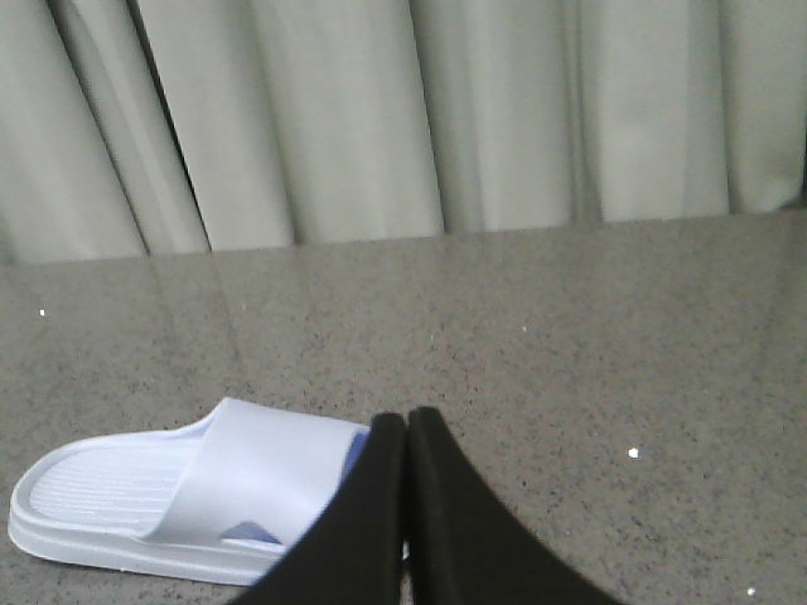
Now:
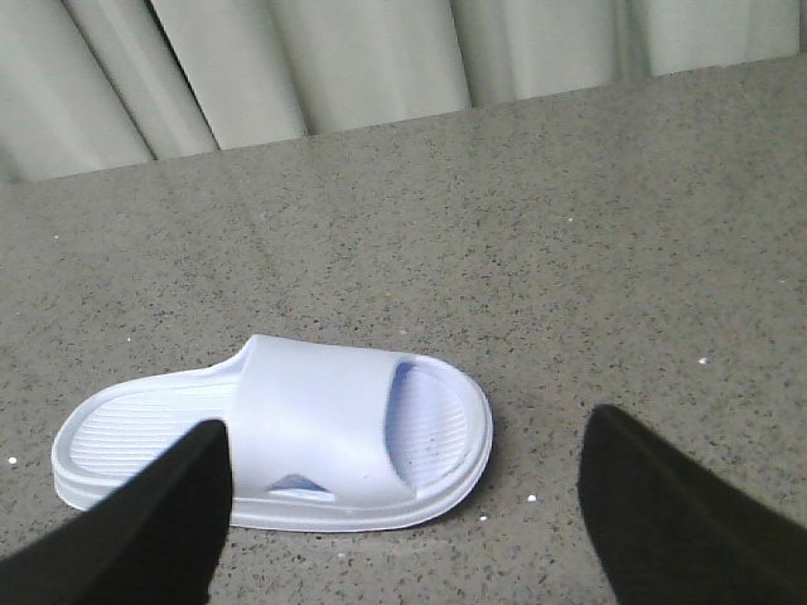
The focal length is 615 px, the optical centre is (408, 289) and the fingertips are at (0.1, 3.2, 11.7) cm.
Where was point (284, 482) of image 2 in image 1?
[238, 529]
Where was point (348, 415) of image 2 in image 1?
[305, 471]
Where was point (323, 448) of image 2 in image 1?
[280, 498]
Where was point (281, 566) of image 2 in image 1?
out of view
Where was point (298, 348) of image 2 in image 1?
[264, 413]
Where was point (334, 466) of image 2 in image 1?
[289, 516]
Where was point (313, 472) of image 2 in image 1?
[268, 520]
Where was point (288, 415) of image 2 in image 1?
[249, 466]
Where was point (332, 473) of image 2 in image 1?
[286, 522]
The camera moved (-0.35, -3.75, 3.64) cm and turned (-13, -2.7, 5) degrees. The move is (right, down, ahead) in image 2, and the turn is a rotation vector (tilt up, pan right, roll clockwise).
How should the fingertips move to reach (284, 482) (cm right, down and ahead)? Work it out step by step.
In image 1: (238, 529)
Lens distortion: small
Without the rotation = (238, 529) rotated by (13, 2.7, -5) degrees = (292, 389)
Disparity in y = 389 - 482 = -93 px
Pixels from centre = 389 - 289 = 100 px
Depth = (focal length * move down - pixels from centre * move ahead) / disparity = (615 * (-3.75) - 100 * 3.64) / (-93) = (-2306.25 - 364) / (-93) = -2670.25 / (-93) = 28.7 cm
Right of the camera = (x - centre x) * depth / focal length = (284 - 408) * 28.7 / 615 = -5.8 cm
Down from the camera = (y - centre y) * depth / focal length = (482 - 289) * 28.7 / 615 = 9.0 cm
From the fingertips = (right, down, depth) - fingertips = (-5.8, 9.0, 28.7) - (0.1, 3.2, 11.7) = (-5.9, 5.8, 17.0) cm
Would closing now pinch that exact spot? no
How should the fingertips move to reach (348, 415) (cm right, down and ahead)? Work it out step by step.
In image 1: (305, 471)
Lens distortion: small
Without the rotation = (305, 471) rotated by (13, 2.7, -5) degrees = (348, 333)
Disparity in y = 333 - 415 = -82 px
Pixels from centre = 333 - 289 = 44 px
Depth = (focal length * move down - pixels from centre * move ahead) / disparity = (615 * (-3.75) - 44 * 3.64) / (-82) = (-2306.25 - 160.16) / (-82) = -2466.41 / (-82) = 30.1 cm
Right of the camera = (x - centre x) * depth / focal length = (348 - 408) * 30.1 / 615 = -2.9 cm
Down from the camera = (y - centre y) * depth / focal length = (415 - 289) * 30.1 / 615 = 6.2 cm
From the fingertips = (right, down, depth) - fingertips = (-2.9, 6.2, 30.1) - (0.1, 3.2, 11.7) = (-3.0, 3.0, 18.4) cm
Would closing now pinch that exact spot? no
